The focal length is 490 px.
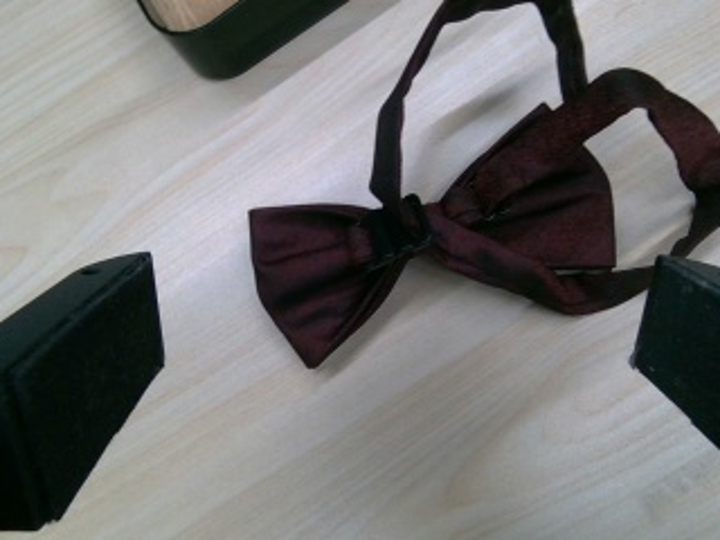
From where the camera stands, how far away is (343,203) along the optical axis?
0.557 ft

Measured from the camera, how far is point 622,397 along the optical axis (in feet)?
0.502

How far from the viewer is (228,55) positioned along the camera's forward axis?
18.6 centimetres

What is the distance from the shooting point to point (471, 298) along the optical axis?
0.167m

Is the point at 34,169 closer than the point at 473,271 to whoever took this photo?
No

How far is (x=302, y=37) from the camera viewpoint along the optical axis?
0.650 ft

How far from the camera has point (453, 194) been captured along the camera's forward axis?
6.23 inches

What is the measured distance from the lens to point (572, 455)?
0.498ft

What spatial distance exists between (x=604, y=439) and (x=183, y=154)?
0.603 ft

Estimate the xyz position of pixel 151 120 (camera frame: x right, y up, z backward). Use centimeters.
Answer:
(-8.6, 6.2, -20.1)

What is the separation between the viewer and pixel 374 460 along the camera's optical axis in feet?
0.527

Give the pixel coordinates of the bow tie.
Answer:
(401, 230)

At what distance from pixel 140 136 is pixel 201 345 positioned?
3.62 inches

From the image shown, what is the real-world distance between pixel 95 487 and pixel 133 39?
0.599 ft

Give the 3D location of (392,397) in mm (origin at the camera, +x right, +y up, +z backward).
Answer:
(11, -43, -164)

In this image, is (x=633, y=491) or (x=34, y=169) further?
(x=34, y=169)

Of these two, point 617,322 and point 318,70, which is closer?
point 617,322

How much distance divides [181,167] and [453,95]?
0.110m
